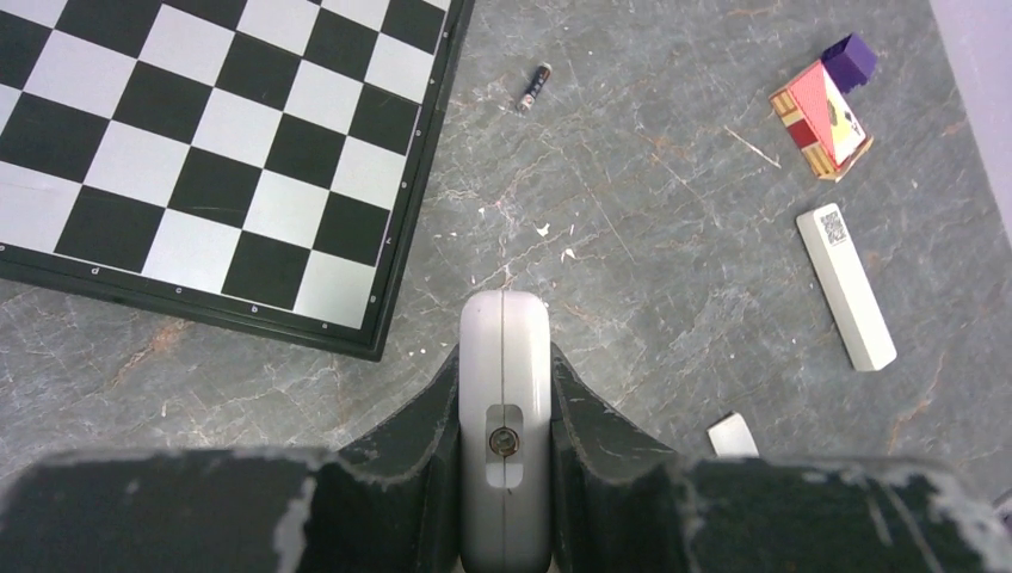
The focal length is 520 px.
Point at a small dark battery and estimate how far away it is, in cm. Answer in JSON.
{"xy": [534, 86], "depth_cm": 36.7}
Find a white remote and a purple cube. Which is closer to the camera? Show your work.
White remote: pixel (506, 345), depth ≈ 9.0 cm
Purple cube: pixel (849, 57), depth ≈ 48.5 cm
Compare the depths: 9.0 < 48.5
Answer: white remote
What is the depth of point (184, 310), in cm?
25.1
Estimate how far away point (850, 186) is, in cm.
50.2
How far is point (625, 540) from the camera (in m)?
0.032
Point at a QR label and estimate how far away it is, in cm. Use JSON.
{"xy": [833, 227], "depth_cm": 44.9}
